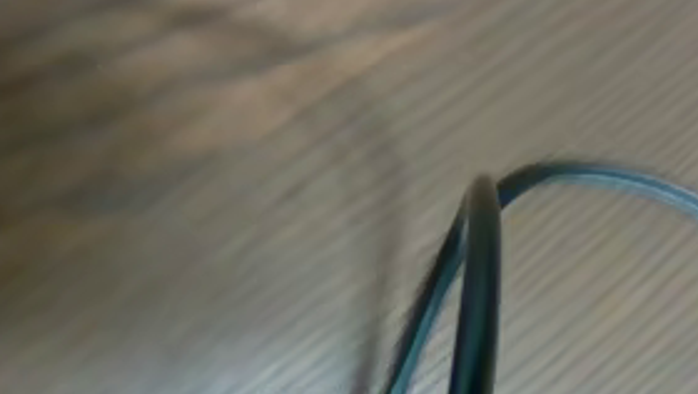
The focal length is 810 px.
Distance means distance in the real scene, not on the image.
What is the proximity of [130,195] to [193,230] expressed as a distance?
0.017 meters

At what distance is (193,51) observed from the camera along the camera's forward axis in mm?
205

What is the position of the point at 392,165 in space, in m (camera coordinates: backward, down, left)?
(-0.213, -0.008, -0.012)

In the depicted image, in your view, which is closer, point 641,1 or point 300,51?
point 300,51

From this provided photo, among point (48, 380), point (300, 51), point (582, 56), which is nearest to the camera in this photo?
point (48, 380)

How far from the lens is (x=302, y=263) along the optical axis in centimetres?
20.4

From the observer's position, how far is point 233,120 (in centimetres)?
20.5

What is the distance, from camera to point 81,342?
18.9 centimetres

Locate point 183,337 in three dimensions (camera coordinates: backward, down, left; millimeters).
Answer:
(-195, 33, 38)

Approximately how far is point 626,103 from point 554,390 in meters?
0.087

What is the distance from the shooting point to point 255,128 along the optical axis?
0.206 m

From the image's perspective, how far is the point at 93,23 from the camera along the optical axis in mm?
201

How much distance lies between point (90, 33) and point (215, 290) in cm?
6.8

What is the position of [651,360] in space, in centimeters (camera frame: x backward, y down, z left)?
(-22.3, 4.6, -8.6)

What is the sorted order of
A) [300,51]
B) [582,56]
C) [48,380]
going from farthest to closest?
1. [582,56]
2. [300,51]
3. [48,380]

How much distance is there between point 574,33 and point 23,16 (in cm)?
14.7

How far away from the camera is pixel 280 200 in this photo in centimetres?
20.5

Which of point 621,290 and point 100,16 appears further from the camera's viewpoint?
point 621,290

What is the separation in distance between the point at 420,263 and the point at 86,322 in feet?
0.268

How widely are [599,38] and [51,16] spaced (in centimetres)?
14.9

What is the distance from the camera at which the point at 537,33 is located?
0.230 meters

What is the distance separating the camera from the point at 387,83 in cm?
21.7

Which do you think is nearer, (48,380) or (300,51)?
(48,380)
